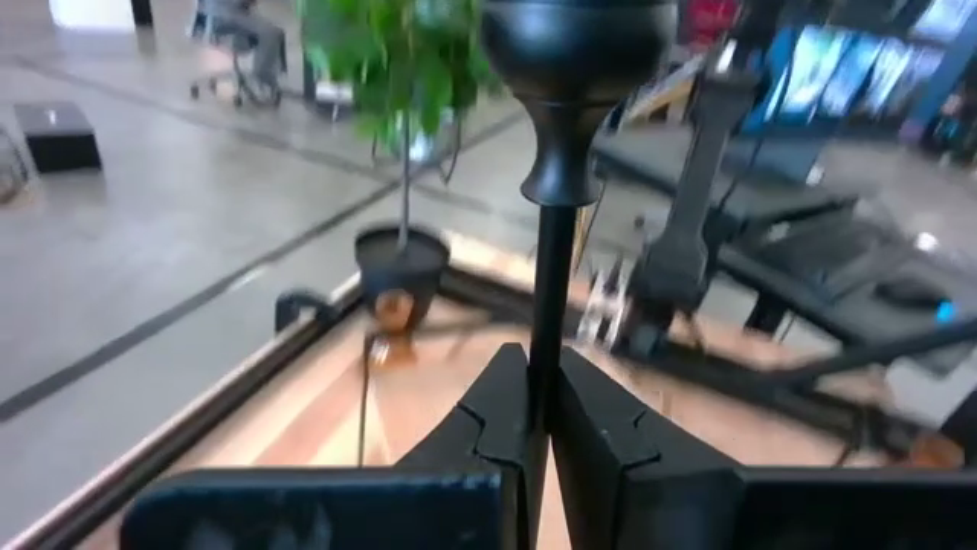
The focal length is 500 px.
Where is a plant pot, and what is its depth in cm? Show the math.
Pixel: (399, 272)
Edges: (361, 279), (440, 279)
Size in the image = 440 - 361 = 79 px
Physical size ≈ 9.5 cm
Distance = focal length * physical size / size in the image = 500 * 9.5 / 79 = 60.1 cm
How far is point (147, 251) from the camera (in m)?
2.091
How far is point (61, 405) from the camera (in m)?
1.406
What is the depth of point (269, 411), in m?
0.489
